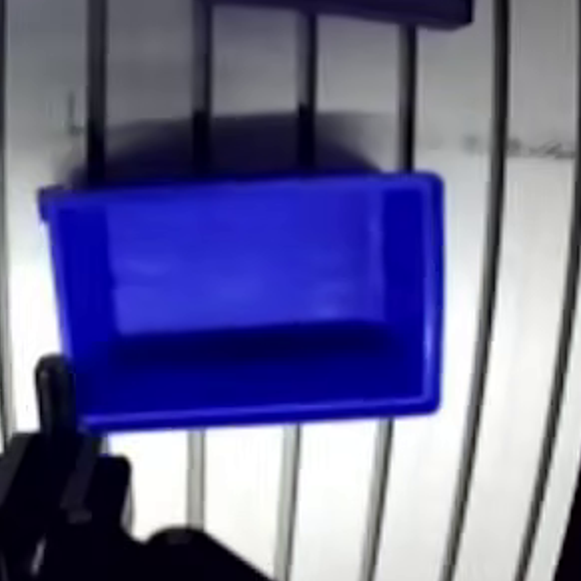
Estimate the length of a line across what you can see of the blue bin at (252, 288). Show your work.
Real size ≈ 16.8 cm
Edge pixels: (59, 311), (442, 293)
Size in pixels = √((442 - 59)² + (311 - 293)²) = 383 px
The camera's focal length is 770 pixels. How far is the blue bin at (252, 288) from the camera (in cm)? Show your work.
Depth = focal length · real size / size in pixels = 770 · 16.8 / 383 = 33.8 cm
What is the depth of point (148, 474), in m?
0.404
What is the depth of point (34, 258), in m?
0.369
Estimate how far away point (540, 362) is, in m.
0.386
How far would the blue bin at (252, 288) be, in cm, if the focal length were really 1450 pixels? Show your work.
Depth = focal length · real size / size in pixels = 1450 · 16.8 / 383 = 63.6 cm
